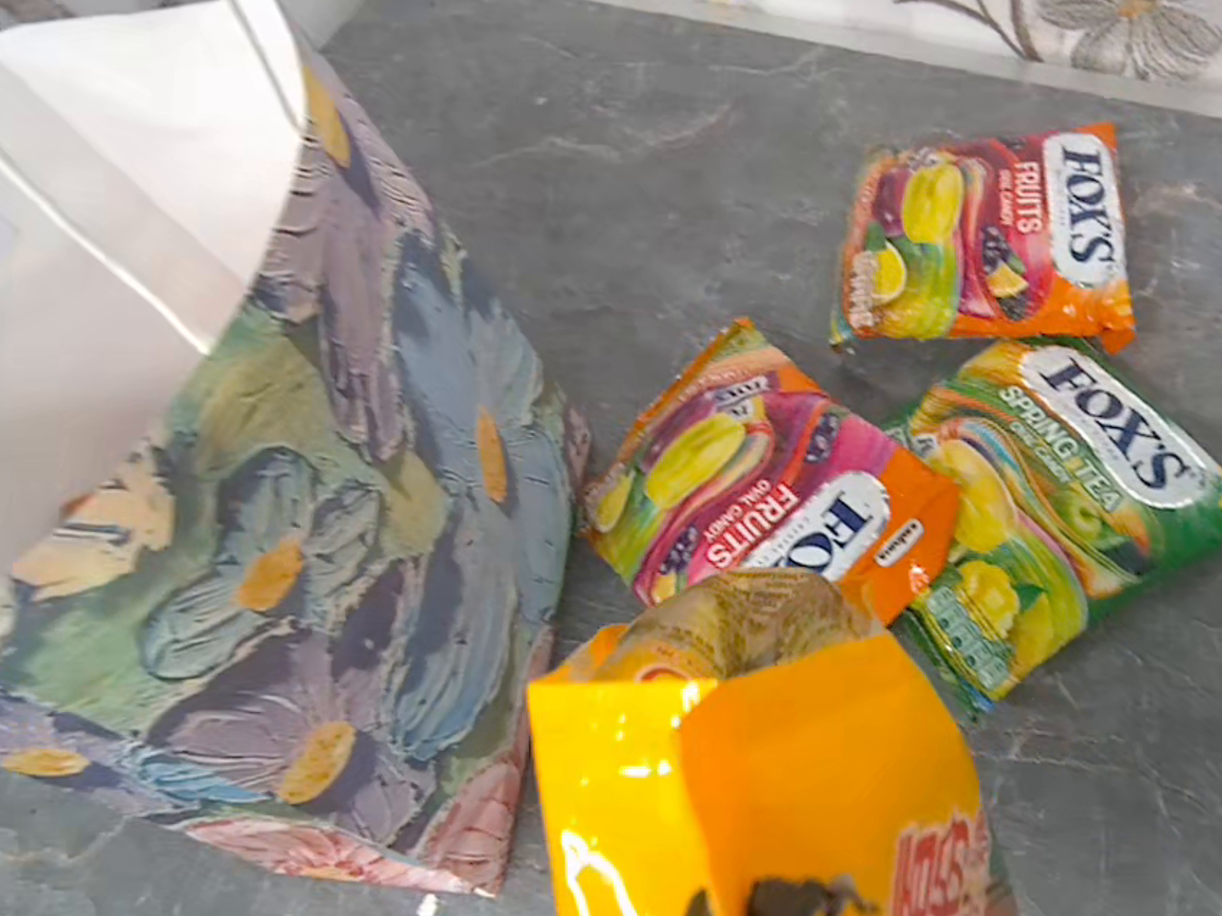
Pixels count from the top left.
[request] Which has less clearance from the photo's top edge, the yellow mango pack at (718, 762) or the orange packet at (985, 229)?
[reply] the orange packet
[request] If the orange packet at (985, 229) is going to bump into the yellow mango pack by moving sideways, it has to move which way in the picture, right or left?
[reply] left
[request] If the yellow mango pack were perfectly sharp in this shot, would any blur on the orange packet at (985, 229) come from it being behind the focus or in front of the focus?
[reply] behind the focus
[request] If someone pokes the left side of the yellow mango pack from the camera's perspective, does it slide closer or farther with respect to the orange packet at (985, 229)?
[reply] closer
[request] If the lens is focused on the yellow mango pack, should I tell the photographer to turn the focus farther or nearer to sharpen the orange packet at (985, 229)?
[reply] farther
